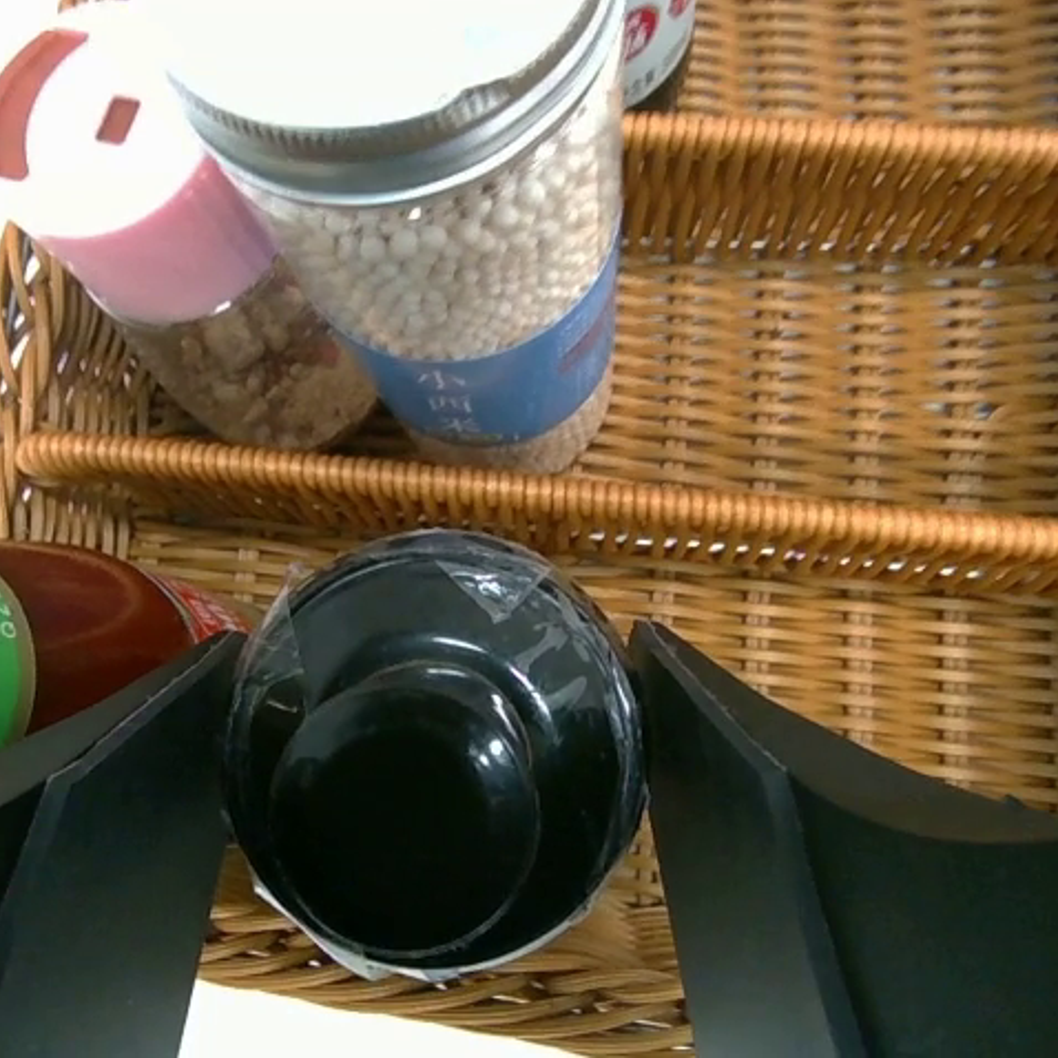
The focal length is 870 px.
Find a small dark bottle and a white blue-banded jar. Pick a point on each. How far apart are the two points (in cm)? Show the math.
Small dark bottle: pixel (432, 764), depth ≈ 9.3 cm
White blue-banded jar: pixel (423, 149), depth ≈ 9.5 cm
Difference across the image ≈ 6.7 cm
Depth difference = 9.5 − 9.3 = 0.2 cm
Total distance = √(difference across the image² + depth difference²) = √(6.7² + 0.2²) = 6.7 cm
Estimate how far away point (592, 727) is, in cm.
11.0
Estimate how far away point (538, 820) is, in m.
0.095
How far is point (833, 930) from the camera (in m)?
0.067
